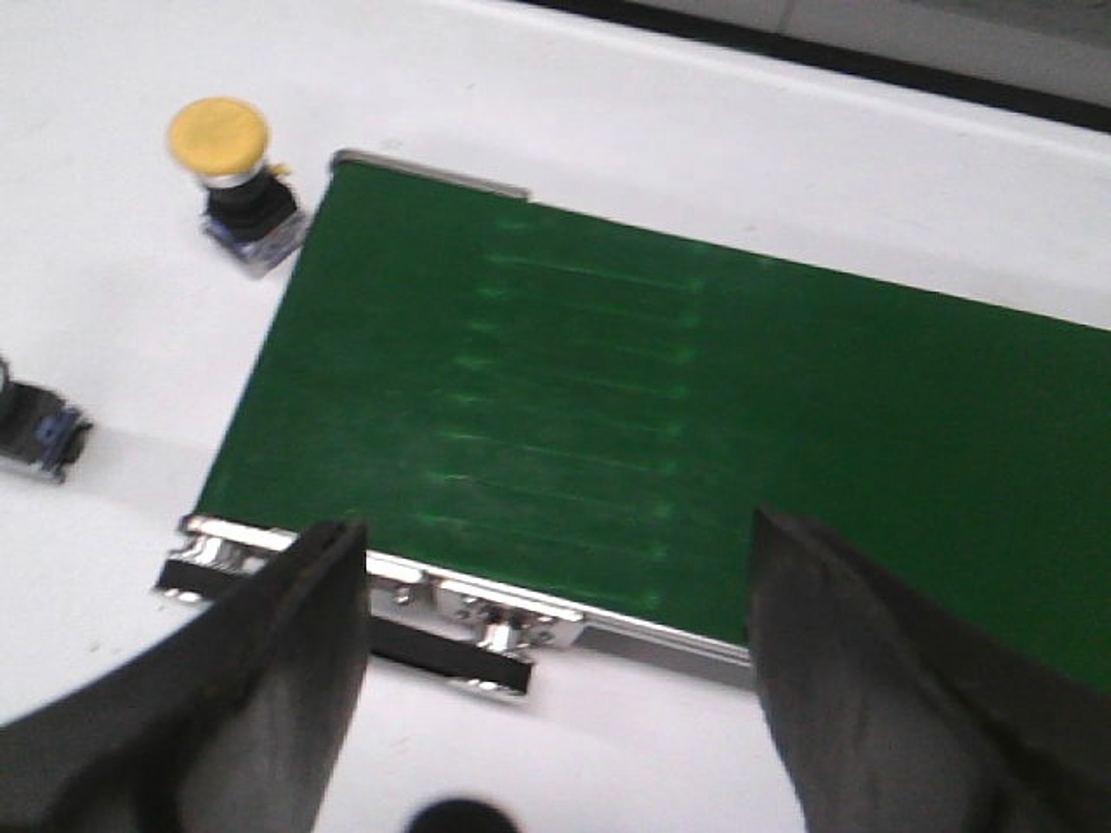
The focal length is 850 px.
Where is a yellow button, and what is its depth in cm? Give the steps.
Pixel: (217, 137)
Opposite edges: (169, 137), (268, 137)
Size in pixels = 268 - 169 = 99 px
True size: about 3.7 cm
Depth = focal length * true size / size in pixels = 850 * 3.7 / 99 = 31.8 cm
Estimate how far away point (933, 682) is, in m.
0.08
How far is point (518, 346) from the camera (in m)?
0.30
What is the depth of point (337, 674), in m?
0.10
